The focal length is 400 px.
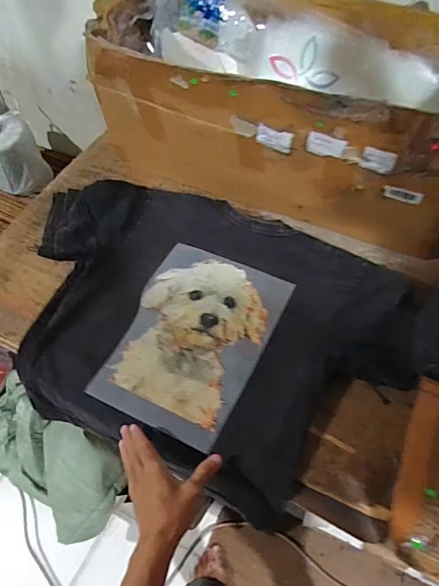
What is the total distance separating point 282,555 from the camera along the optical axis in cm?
118.0

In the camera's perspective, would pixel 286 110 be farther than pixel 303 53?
No

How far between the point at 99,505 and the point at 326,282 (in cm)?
84.6

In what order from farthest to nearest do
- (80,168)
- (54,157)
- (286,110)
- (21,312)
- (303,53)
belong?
(54,157), (80,168), (21,312), (303,53), (286,110)

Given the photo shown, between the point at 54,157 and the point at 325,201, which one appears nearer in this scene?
the point at 325,201

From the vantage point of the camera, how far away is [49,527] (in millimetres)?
1273

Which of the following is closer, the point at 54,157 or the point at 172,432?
the point at 172,432

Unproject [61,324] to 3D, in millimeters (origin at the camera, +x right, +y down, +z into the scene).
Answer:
(-245, 51, 647)

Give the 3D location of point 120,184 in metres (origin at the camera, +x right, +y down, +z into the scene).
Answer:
(-0.177, -0.194, 0.770)

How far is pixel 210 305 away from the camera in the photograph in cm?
65.5

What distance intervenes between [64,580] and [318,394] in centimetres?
114.8

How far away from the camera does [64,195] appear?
810mm

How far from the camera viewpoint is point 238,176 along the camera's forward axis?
2.331 ft

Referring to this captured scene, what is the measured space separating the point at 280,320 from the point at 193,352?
0.471 feet

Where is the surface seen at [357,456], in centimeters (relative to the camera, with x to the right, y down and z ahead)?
(18.3, 21.7, 50.8)

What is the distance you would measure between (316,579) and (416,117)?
4.153ft

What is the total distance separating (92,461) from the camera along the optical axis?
1.043 meters

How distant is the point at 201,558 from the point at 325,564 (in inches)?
15.14

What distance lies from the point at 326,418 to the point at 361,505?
117mm

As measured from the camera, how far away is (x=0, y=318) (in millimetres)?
692

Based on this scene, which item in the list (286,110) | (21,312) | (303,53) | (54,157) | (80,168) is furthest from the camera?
(54,157)

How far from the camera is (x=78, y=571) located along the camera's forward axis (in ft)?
3.958

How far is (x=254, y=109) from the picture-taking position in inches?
22.55
